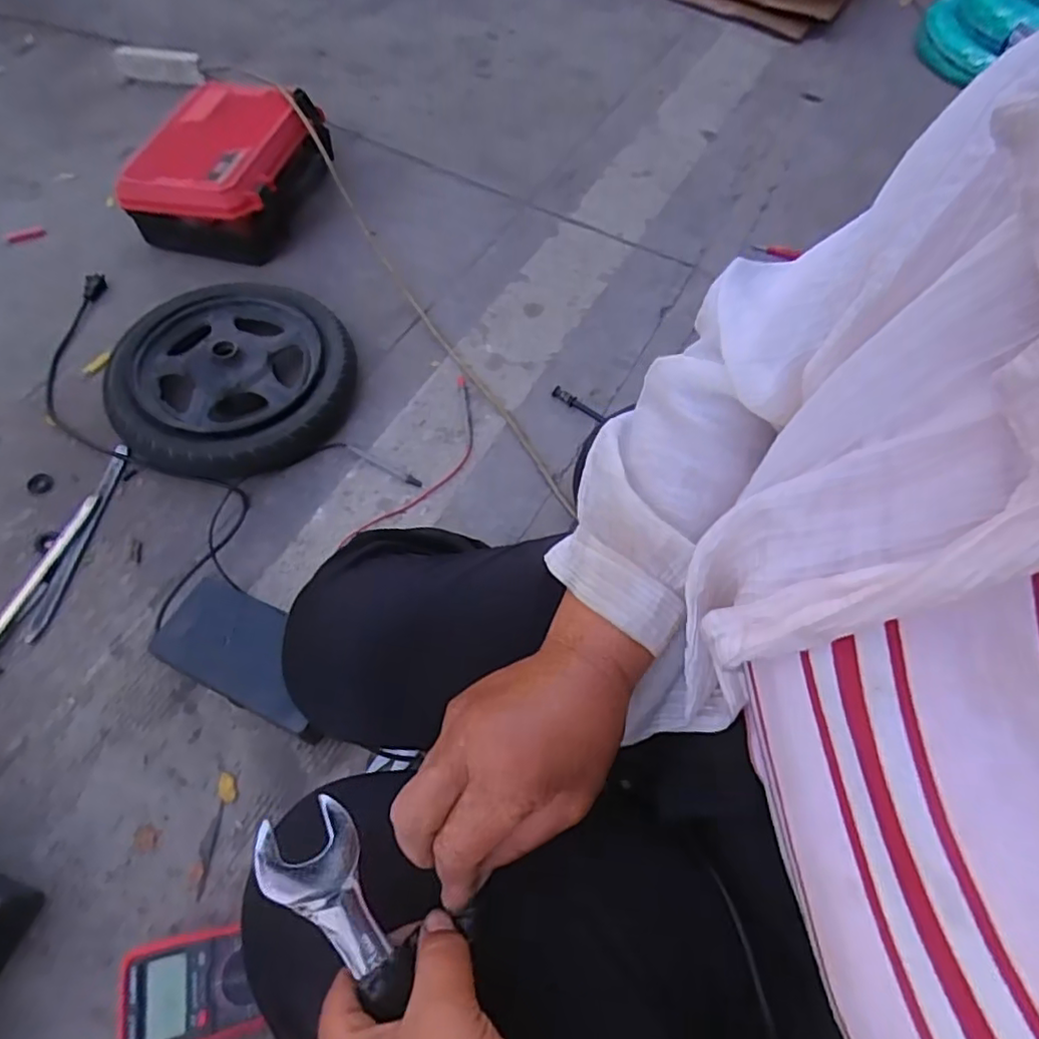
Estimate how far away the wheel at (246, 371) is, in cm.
93.1
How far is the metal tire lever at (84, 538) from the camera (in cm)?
82.1
